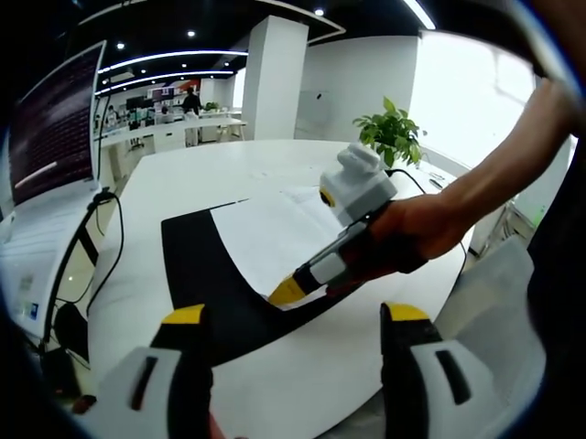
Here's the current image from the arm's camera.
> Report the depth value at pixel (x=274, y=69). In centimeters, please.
The depth of pixel (x=274, y=69) is 223.0 centimeters.
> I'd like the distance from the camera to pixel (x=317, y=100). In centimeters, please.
The depth of pixel (x=317, y=100) is 304.8 centimeters.
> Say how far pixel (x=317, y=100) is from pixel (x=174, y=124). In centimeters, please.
The straight-line distance between pixel (x=317, y=100) and pixel (x=174, y=124) is 247.7 centimeters.
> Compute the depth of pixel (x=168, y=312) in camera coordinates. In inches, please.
The depth of pixel (x=168, y=312) is 7.5 inches.
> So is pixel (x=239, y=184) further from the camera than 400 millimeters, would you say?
yes
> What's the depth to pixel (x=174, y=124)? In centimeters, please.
Pixel (x=174, y=124) has a depth from the camera of 208.5 centimeters.
